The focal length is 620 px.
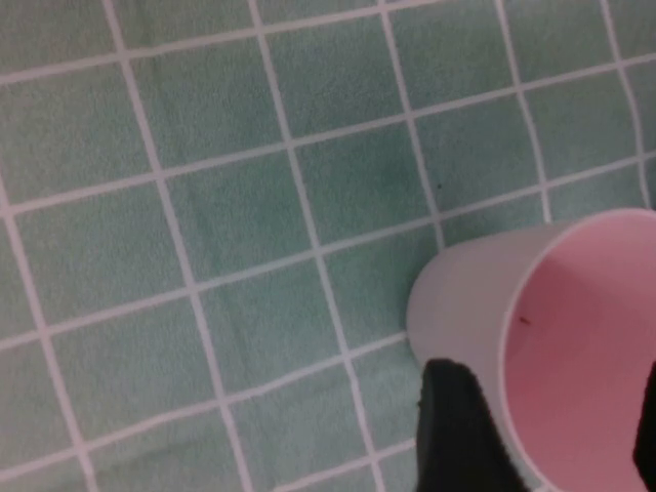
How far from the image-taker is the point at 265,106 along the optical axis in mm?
241

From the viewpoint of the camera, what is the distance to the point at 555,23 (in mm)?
253

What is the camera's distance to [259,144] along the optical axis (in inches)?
9.52

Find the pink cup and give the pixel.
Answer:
[554,306]

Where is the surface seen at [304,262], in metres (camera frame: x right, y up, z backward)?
(-0.010, -0.004, -0.246)

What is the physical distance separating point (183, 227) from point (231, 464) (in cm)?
9.1

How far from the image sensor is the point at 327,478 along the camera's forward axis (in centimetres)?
23.6

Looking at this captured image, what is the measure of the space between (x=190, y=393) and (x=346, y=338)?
63mm

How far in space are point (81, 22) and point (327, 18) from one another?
0.299 ft

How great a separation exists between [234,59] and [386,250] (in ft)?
0.308

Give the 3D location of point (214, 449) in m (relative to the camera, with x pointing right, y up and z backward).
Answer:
(-0.043, -0.073, -0.232)

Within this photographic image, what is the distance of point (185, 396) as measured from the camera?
0.231 m

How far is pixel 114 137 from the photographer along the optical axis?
0.763 ft

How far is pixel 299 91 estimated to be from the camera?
0.242m

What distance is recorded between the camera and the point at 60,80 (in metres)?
0.230
